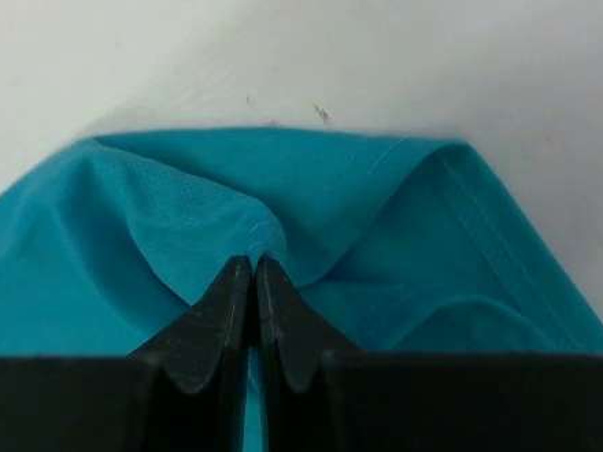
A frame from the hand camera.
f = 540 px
Input: Looking at this photo, what's the depth of pixel (255, 63)? Don't use digits.
Output: Seventeen centimetres
Input: How far away from the viewer does pixel (477, 241) sit? Don't use digits.
Output: Sixteen centimetres
Input: pixel (107, 352) further than 30 centimetres from cam
Reply YES or NO.
Output: NO
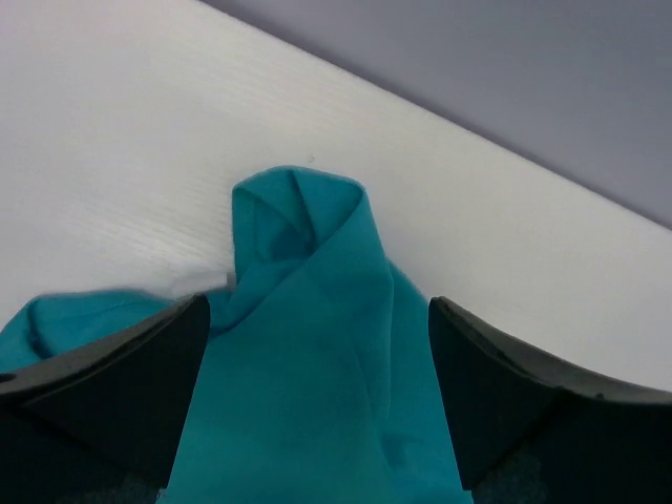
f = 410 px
Input: Looking at this photo, what's the depth of pixel (652, 113)? Don't use digits.
Output: Nineteen centimetres
Input: How far away from the viewer does pixel (629, 211) sit? Don't use digits.
Output: Twenty-six centimetres
Input: pixel (647, 96) further than 10 centimetres from cam
Reply YES or NO.
Output: YES
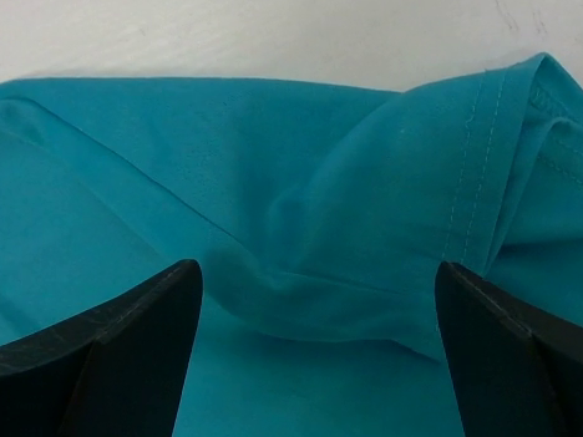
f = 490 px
Input: Looking at this photo, what's the depth of pixel (452, 66)? Don't use digits.
Output: Nineteen centimetres
Input: How far away from the viewer does pixel (288, 103) sit? Don't use digits.
Output: Nineteen centimetres
Input: pixel (23, 40) further than 13 centimetres from cam
Reply YES or NO.
Output: YES
